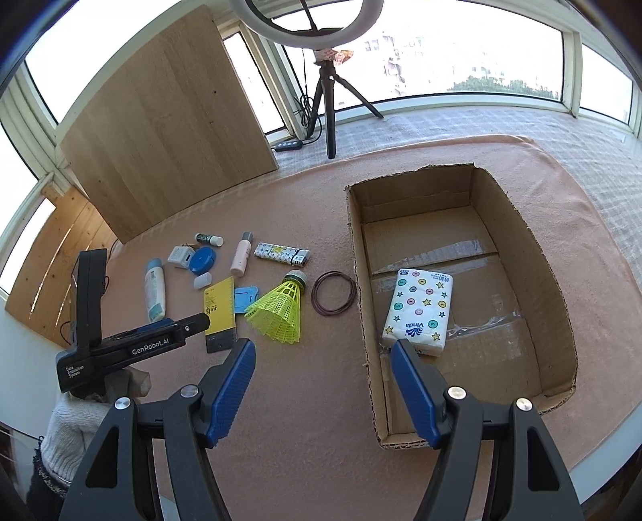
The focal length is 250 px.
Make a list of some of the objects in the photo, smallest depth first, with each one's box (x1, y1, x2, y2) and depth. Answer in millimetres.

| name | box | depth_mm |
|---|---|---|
| cardboard box | [346, 164, 577, 448] | 180 |
| white tissue pack | [382, 269, 453, 356] | 197 |
| yellow shuttlecock | [245, 270, 307, 344] | 224 |
| blue card | [234, 287, 259, 314] | 306 |
| pink bottle | [230, 232, 253, 277] | 321 |
| black tripod | [306, 60, 384, 159] | 342 |
| white bottle | [145, 258, 166, 323] | 354 |
| blue round container | [189, 246, 216, 276] | 361 |

